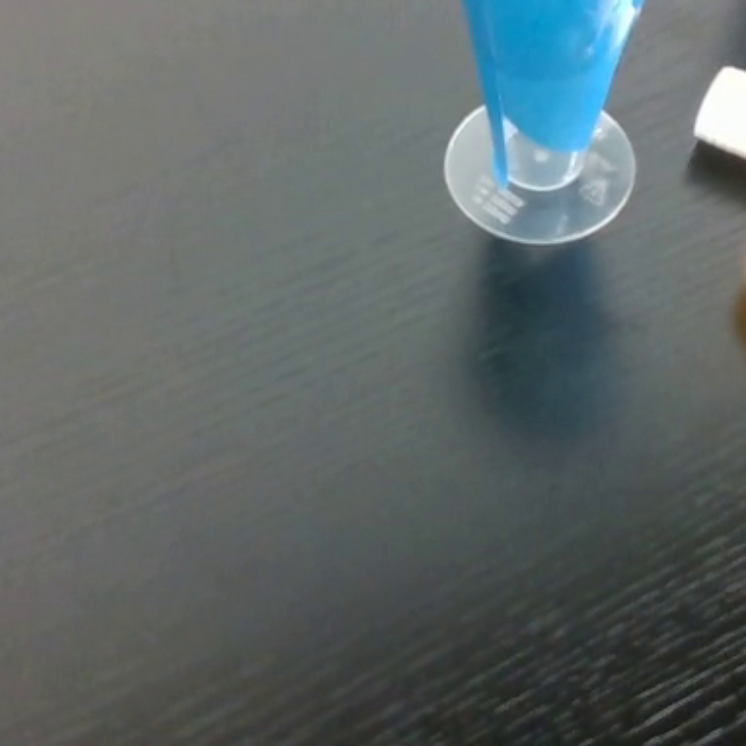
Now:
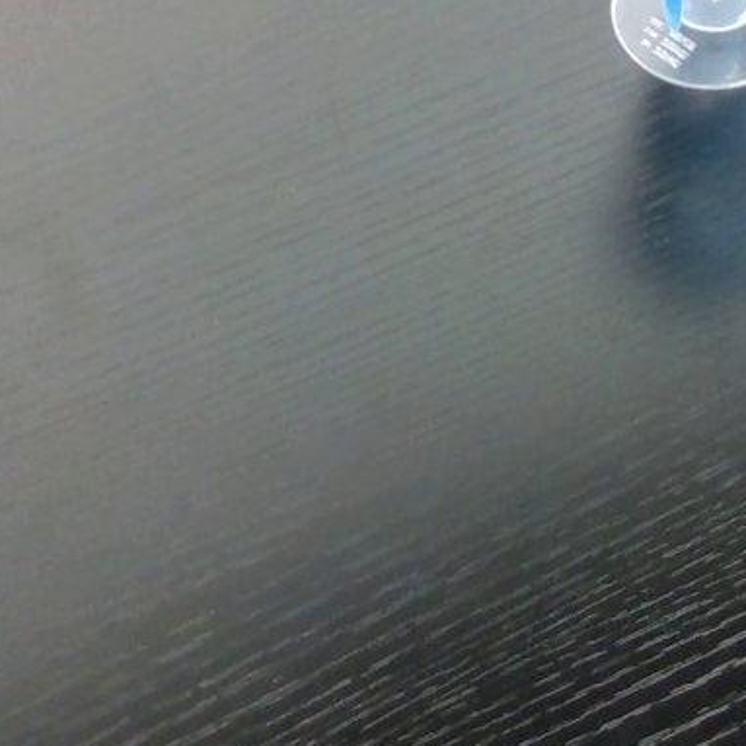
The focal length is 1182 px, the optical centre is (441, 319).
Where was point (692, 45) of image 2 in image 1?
[520, 203]
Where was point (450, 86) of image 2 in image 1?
[291, 239]
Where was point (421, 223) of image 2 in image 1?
[260, 374]
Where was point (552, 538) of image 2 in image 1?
[385, 696]
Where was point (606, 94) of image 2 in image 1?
[441, 248]
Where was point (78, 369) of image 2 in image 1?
out of view
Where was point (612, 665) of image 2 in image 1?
out of view
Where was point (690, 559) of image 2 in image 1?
[521, 713]
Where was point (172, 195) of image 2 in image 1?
[6, 348]
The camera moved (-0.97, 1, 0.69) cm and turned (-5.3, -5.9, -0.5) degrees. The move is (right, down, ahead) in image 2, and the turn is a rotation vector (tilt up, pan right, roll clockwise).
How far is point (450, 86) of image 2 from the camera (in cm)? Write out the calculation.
Match in image 1: (291, 239)
Lens distortion: small
With the camera's turn undone = (291, 239) rotated by (5.3, 5.9, 0.5) degrees = (414, 128)
Shift in y = 128 - 86 = 42 px
Pixels from centre = 128 - 319 = -191 px
Depth = (focal length · move down - pixels from centre · move ahead) / shift = (1182 · 1 - (-191) · 0.69) / 42 = (1182 - (-131.79)) / 42 = 1313.79 / 42 = 31.3 cm
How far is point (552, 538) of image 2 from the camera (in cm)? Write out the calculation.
Match in image 1: (385, 696)
Lens distortion: small
With the camera's turn undone = (385, 696) rotated by (5.3, 5.9, 0.5) degrees = (504, 579)
Shift in x = 504 - 552 = -48 px
Pixels from centre = 504 - 441 = 63 px
Depth = (focal length · move right - pixels from centre · move ahead) / shift = (1182 · (-0.97) - 63 · 0.69) / (-48) = (-1146.54 - 43.47) / (-48) = -1190.01 / (-48) = 24.8 cm
